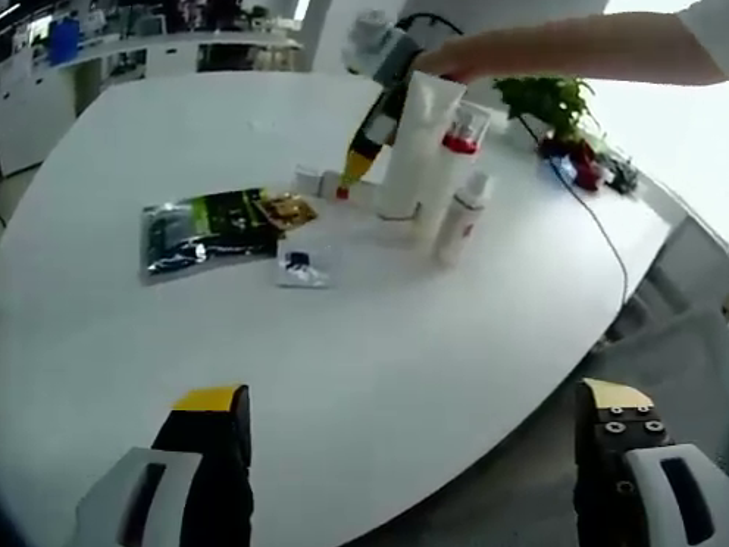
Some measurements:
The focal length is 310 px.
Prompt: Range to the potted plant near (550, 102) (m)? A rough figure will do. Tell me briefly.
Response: Maybe 0.73 m.

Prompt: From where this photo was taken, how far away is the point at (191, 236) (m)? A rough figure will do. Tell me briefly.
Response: The camera is 0.28 m from the point at (191, 236).

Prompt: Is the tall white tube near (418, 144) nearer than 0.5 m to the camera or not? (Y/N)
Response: Y.

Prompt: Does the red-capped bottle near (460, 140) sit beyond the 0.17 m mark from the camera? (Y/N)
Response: Y.

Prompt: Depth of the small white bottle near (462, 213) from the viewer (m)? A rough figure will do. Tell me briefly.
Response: Roughly 0.30 m from the viewpoint.

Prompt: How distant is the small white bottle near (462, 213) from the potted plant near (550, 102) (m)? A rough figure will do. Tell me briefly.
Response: About 0.79 m, straight-line.

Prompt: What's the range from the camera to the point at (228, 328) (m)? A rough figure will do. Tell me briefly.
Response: Maybe 0.23 m.

